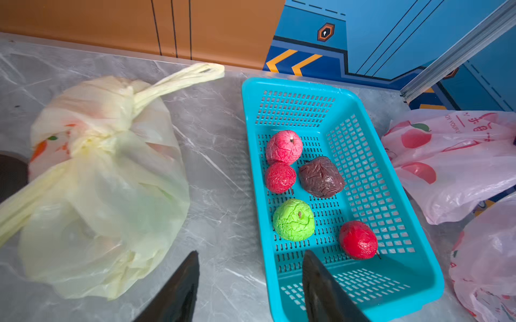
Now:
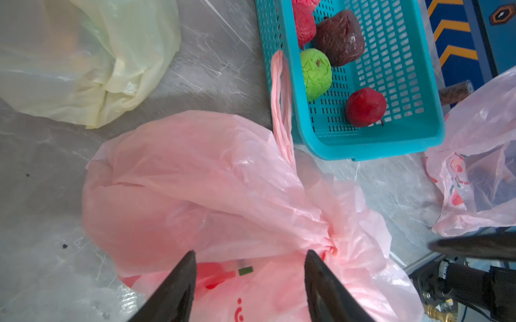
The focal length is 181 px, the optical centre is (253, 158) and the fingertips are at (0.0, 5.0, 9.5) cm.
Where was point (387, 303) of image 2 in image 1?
out of view
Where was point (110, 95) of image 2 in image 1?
[129, 270]
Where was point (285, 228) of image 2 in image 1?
out of view
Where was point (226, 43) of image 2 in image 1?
[226, 194]
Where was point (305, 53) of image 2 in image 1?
[287, 207]
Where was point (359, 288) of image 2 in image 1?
out of view
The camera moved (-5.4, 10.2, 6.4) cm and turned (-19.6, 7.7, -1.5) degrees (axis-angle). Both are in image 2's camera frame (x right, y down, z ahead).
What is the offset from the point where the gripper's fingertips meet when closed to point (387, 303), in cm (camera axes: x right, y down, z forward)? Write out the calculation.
Match in image 1: out of view, so can't triangulate
Estimated depth ≈ 11.1 cm
Right of the camera ≈ 8.3 cm
Down from the camera ≈ 8.4 cm
From the fingertips = (right, down, depth) − fingertips = (8.3, 8.4, 11.1) − (0.0, 5.0, 9.5) = (8.3, 3.4, 1.6) cm
Is that point where the fingertips would close? no
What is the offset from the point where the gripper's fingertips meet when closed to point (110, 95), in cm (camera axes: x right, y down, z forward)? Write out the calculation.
Match in image 1: (129, 270)
Lens distortion: small, but non-square pixels can throw off triangulation
Estimated depth ≈ 17.0 cm
Right of the camera ≈ -13.5 cm
Down from the camera ≈ -5.5 cm
From the fingertips = (right, down, depth) − fingertips = (-13.5, -5.5, 17.0) − (0.0, 5.0, 9.5) = (-13.5, -10.5, 7.5) cm
Is that point where the fingertips would close? no
